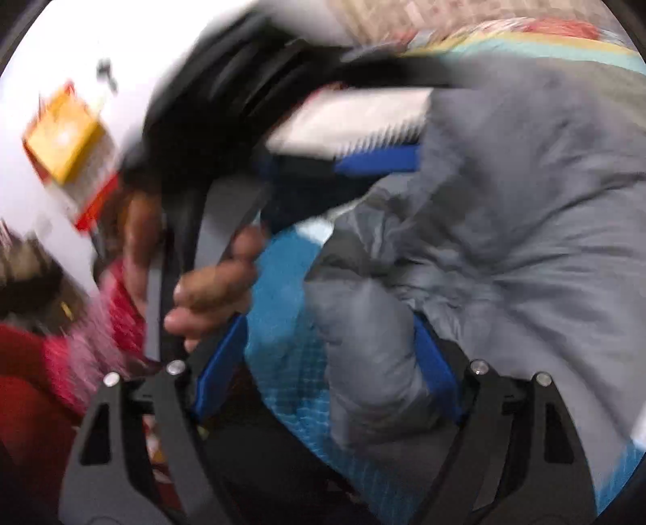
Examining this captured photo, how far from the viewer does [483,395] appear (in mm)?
55
